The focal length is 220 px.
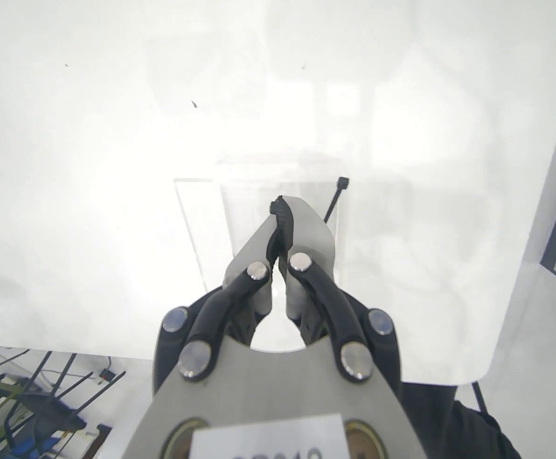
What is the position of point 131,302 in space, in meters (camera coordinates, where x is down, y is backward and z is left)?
(0.087, -0.261, 0.174)

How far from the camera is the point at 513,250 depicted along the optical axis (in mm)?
137

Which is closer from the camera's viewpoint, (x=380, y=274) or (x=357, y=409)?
(x=357, y=409)

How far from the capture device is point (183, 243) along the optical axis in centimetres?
19.6

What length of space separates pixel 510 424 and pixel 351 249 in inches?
102.83

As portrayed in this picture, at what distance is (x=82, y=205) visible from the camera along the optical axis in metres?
0.198

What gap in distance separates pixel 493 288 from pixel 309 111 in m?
0.183

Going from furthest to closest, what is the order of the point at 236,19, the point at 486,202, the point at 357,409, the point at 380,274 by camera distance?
the point at 380,274, the point at 486,202, the point at 236,19, the point at 357,409

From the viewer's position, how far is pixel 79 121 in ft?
0.505

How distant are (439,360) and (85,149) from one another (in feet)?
1.178

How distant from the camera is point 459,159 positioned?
0.383 ft

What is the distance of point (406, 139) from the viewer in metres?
0.117

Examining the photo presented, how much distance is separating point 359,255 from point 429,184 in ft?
0.221

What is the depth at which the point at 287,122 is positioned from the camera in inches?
4.94

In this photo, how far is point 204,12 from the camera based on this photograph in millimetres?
105

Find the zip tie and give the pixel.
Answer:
(342, 184)

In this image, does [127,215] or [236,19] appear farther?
[127,215]

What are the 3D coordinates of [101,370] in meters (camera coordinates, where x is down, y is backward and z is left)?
(1.519, -2.407, 1.898)
